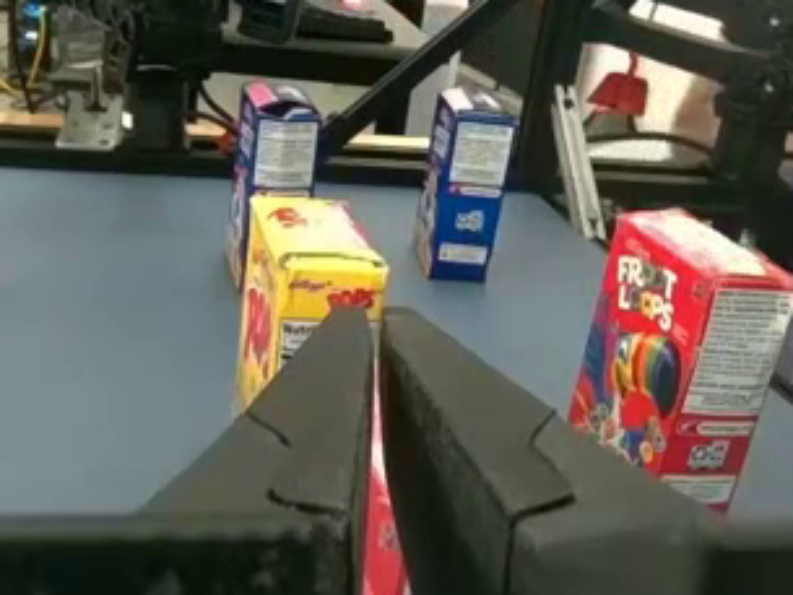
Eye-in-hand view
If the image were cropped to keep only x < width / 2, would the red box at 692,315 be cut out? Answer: yes
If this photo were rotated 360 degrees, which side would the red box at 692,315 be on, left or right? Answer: right
